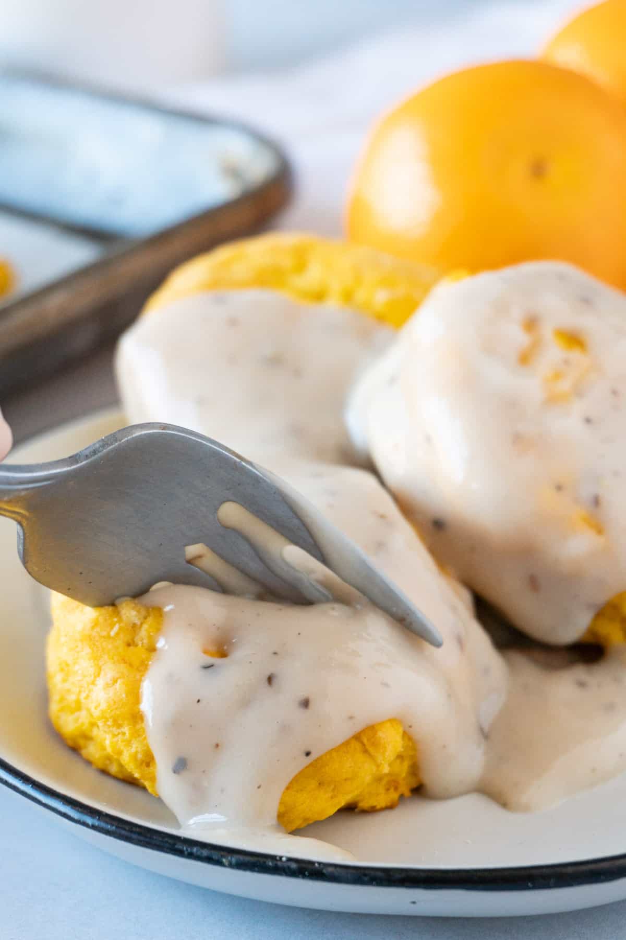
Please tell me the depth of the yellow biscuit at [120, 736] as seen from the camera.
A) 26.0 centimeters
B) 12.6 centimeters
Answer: A) 26.0 centimeters
